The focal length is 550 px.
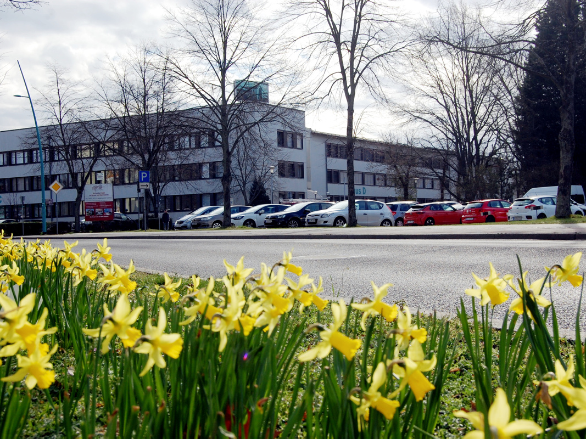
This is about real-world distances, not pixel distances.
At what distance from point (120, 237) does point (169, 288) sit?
22692mm

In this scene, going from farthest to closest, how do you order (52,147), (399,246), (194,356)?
(52,147), (399,246), (194,356)

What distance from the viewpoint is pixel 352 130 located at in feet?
81.4

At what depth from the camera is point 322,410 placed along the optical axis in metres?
1.43

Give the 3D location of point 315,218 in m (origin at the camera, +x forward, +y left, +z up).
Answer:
(26.41, -1.08, 0.04)

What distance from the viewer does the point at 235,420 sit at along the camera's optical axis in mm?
1341

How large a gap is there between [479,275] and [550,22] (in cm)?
3074

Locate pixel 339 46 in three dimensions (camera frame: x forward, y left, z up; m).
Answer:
(23.87, -2.00, 7.51)

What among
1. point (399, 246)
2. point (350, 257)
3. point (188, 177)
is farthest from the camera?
point (188, 177)

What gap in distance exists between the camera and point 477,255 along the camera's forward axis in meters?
9.23

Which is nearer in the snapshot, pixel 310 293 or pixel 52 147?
pixel 310 293

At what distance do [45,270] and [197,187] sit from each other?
5308 cm

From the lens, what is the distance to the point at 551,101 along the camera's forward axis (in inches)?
1410

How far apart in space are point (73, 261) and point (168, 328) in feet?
3.60

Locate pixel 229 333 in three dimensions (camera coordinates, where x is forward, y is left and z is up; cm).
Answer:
(150, 17, -31)

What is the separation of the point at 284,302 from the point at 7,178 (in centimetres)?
7220

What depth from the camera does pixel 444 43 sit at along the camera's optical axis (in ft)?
63.7

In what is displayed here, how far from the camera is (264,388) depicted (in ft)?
4.94

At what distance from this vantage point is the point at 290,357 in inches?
67.1

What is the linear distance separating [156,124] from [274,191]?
24269 millimetres

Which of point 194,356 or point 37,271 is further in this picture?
point 37,271

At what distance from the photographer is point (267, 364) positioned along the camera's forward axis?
154cm

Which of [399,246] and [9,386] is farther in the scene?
[399,246]
